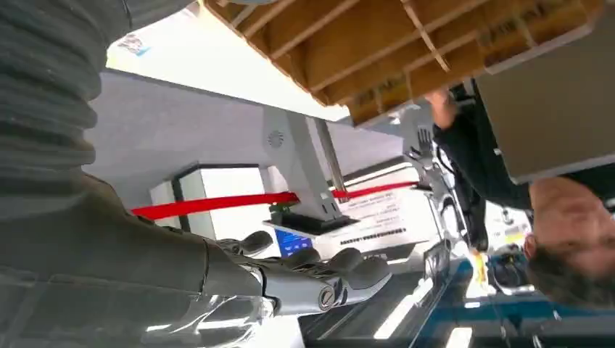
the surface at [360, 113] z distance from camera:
27.9 cm
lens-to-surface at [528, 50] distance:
20.4 cm
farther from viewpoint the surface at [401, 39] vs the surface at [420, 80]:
the surface at [420, 80]
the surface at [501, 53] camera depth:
21.2 cm
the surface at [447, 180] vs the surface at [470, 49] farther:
the surface at [447, 180]
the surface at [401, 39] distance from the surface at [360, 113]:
7.1 cm
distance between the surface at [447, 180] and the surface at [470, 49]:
202.8 cm
